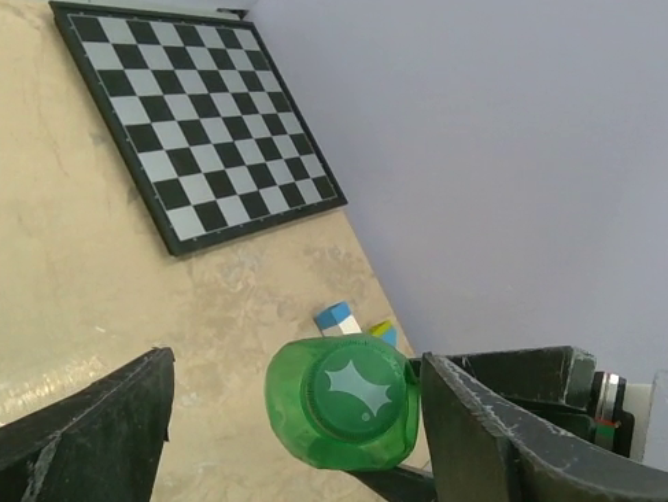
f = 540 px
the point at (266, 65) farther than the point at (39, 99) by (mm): 257
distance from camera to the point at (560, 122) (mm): 639
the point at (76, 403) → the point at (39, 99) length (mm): 549
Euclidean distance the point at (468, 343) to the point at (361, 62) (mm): 429
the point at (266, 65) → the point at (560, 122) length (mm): 422
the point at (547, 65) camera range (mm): 636
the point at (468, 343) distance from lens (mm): 760
